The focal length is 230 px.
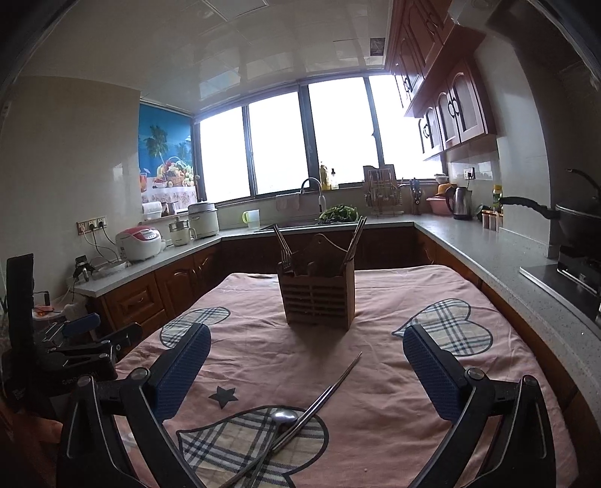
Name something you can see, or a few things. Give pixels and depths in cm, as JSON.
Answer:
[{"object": "spoon", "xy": [284, 417], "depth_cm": 24.8}]

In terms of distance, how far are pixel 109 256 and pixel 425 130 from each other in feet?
8.194

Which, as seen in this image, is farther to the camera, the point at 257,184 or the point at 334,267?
the point at 257,184

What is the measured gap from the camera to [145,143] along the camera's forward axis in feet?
5.211

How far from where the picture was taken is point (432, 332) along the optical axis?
37.9cm

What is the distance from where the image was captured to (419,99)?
123.1 centimetres

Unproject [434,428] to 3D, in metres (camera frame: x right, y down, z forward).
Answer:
(0.151, 0.200, 0.182)

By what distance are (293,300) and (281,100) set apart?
2367mm

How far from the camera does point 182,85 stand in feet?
4.814

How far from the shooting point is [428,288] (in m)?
0.558

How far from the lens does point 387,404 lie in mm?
247

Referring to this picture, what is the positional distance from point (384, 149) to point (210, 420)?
231.5cm

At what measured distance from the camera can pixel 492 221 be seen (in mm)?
881

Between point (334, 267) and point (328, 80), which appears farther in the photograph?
point (328, 80)

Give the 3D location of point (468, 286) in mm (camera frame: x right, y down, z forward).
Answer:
(440, 77, 507)

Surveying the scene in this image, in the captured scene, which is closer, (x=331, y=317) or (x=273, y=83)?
(x=331, y=317)

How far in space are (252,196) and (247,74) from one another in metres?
1.305

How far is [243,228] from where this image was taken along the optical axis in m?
2.103
